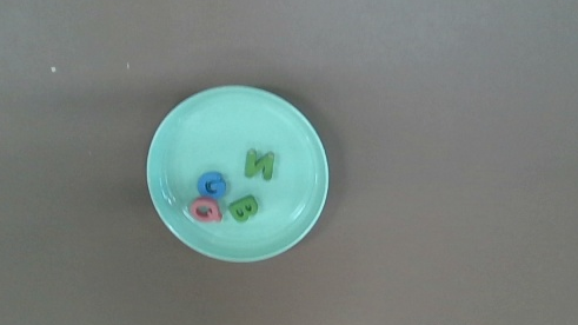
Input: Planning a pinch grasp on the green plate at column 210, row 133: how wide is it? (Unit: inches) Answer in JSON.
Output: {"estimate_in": 7.8}
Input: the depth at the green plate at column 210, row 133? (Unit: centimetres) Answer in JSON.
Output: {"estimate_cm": 50.3}
